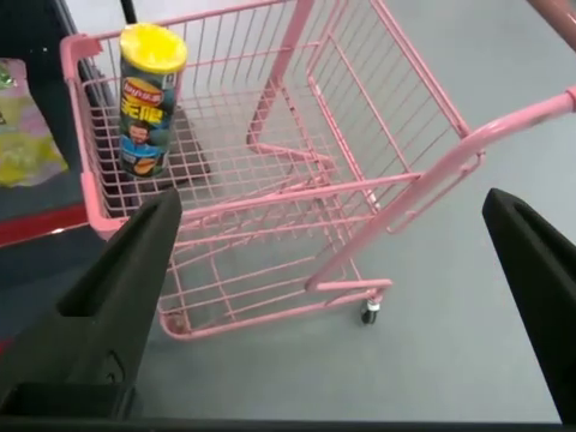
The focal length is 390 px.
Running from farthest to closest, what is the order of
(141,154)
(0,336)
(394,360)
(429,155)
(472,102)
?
(472,102)
(429,155)
(394,360)
(0,336)
(141,154)

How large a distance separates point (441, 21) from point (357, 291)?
60.98 inches

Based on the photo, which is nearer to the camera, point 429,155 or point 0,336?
point 0,336

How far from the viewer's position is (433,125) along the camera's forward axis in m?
1.512

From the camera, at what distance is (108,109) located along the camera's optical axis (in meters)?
0.612

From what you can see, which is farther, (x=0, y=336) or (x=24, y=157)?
(x=0, y=336)

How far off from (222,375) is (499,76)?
1.795 metres

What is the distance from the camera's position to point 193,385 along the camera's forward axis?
100.0 centimetres

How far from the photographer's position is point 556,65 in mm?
1954

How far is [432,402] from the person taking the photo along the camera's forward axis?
1.052 meters

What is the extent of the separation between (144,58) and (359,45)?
5.034 ft

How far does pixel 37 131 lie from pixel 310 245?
2.547 feet

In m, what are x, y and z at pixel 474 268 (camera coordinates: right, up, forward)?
(0.608, -0.170, 1.261)

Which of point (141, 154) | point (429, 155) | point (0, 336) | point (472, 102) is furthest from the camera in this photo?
point (472, 102)

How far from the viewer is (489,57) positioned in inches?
74.21

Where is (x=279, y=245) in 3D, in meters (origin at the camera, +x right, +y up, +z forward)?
(-0.025, -0.089, 1.183)

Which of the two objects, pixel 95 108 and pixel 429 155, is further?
pixel 429 155

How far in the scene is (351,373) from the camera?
3.478 ft

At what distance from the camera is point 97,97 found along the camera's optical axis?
598mm

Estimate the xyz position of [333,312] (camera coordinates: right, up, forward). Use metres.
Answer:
(0.131, -0.278, 1.127)

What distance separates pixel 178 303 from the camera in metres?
1.031

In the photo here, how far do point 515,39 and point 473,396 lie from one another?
1.813m

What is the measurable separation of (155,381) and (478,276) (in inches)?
39.44
